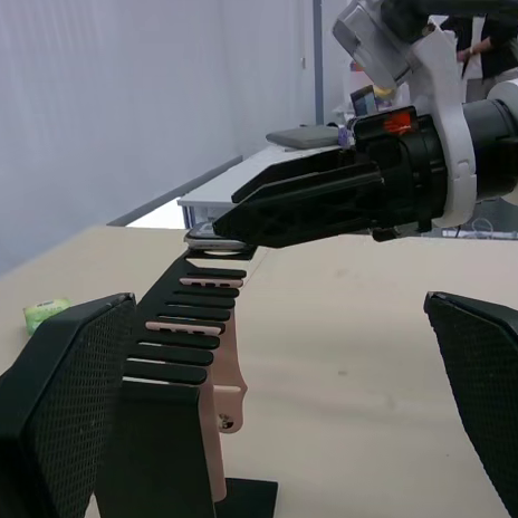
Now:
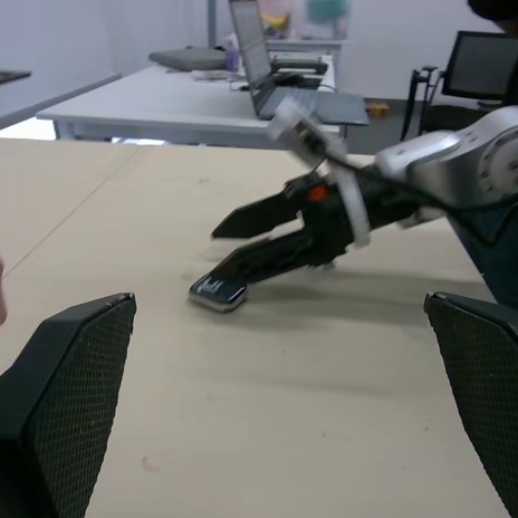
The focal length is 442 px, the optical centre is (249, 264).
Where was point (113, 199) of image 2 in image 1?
[265, 290]
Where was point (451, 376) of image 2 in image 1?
on the gripper
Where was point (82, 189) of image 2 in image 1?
hidden
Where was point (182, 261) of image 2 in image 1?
[339, 356]
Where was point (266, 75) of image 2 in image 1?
hidden
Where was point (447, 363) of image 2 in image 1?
on the gripper
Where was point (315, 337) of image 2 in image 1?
hidden
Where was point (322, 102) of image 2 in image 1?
hidden
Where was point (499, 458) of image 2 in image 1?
on the gripper
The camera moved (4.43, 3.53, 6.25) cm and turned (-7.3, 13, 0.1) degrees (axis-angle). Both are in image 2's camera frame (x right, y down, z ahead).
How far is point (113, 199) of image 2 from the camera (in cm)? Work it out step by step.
Same point in image 1: (265, 290)
Lens distortion: small
Without the rotation = (265, 290) rotated by (7.3, -13, -0.1) degrees = (164, 233)
Disparity in x = 164 − 113 = 51 px
Pixels from centre = 164 − 249 = -85 px
Depth = (focal length × move right − pixels from centre × move ahead) / disparity = (442 × 4.43 − (-85) × 6.25) / 51 = (1958.06 − (-531.25)) / 51 = 2489.31 / 51 = 48.8 cm
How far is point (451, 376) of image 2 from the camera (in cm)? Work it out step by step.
Same point in image 1: it moves with the camera, so can't triangulate
Estimated depth ≈ 9.3 cm
